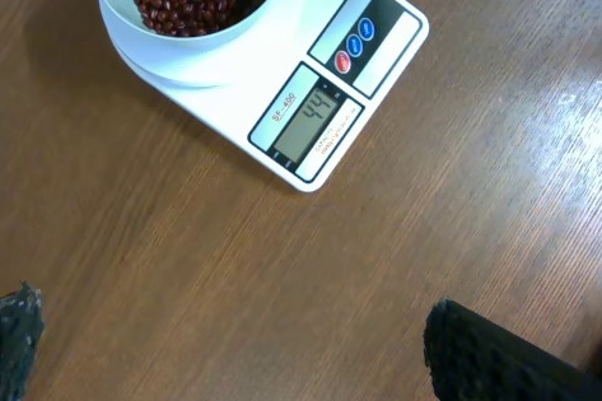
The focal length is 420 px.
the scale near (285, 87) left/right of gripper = right
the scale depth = 11.4 inches
